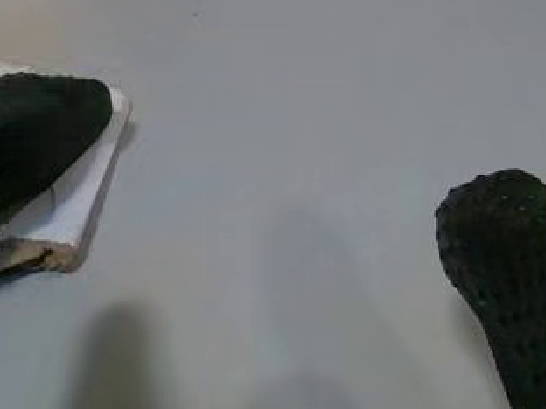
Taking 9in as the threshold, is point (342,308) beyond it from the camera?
No.
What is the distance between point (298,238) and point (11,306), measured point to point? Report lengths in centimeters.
About 7.0cm.
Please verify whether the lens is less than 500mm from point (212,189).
Yes.
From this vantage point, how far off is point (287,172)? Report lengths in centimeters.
About 19.0cm.
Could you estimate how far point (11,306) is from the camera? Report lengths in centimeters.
About 16.4cm.
